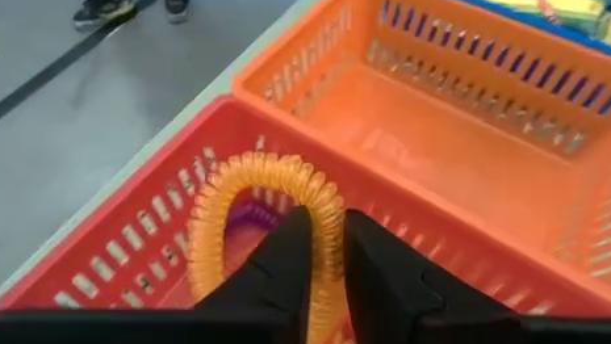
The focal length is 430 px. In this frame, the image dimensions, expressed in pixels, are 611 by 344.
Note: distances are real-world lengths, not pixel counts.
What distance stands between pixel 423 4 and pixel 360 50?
4.4cm

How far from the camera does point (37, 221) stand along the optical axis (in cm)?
110.5

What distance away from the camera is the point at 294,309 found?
0.06 meters

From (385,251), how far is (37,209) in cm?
128.5

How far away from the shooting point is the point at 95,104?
1315 mm

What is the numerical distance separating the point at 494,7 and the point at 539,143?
0.241ft

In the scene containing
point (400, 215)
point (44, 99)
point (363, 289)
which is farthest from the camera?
point (44, 99)

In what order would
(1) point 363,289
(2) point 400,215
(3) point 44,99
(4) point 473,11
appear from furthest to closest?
(3) point 44,99, (4) point 473,11, (2) point 400,215, (1) point 363,289

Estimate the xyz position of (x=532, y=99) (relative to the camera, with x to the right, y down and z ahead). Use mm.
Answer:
(106, -34, 202)

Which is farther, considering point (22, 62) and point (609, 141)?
point (22, 62)

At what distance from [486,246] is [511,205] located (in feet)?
0.29

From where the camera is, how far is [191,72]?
1405mm

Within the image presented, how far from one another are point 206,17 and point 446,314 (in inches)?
65.68

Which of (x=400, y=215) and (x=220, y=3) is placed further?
(x=220, y=3)

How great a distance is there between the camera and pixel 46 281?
12.5cm

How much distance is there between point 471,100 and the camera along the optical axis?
0.22 meters

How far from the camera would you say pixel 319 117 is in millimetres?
218

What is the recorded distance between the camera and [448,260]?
0.449ft

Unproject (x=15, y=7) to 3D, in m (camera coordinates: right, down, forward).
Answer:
(-1.136, -0.644, 1.561)

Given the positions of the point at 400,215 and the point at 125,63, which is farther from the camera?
the point at 125,63

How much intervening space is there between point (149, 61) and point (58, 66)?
0.32m

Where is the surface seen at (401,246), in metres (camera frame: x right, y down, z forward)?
(0.019, 0.014, 0.085)

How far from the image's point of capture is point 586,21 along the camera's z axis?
0.24 m
